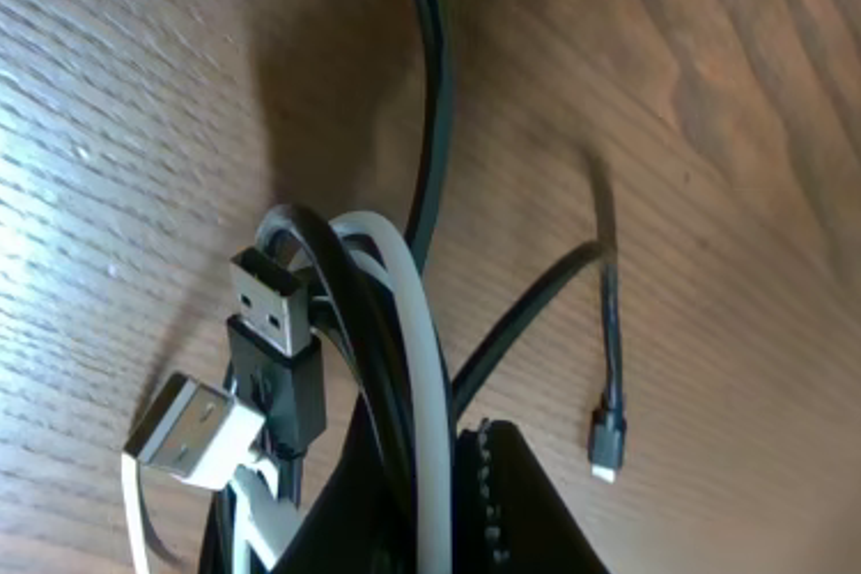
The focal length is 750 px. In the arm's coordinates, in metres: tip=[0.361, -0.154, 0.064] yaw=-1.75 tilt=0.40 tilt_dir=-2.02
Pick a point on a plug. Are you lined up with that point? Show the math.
Plug: pixel (609, 421)
Going straight down, the gripper lands at: (304, 189)
Gap right in the image ≈ 0.084 m
Gap up in the image ≈ -0.099 m
Image right, in the arm's axes = (cos(yaw), sin(yaw)) = (cos(-1.75), sin(-1.75)) = (-0.178, -0.984)
Image up, in the arm's axes = (-sin(yaw), cos(yaw)) = (0.984, -0.178)
Move = gap right × image right + gap up × image up = 0.084 × (-0.178, -0.984) + (-0.099) × (0.984, -0.178) = (-0.112, -0.065) m
Target = tip + move = (0.361, -0.154) + (-0.112, -0.065) = (0.249, -0.219) m
Distance to move = √((-0.112)² + (-0.065)²) = 0.129 m
Lined up (within 0.02 m)? 0.129 ≥ 0.02, so no
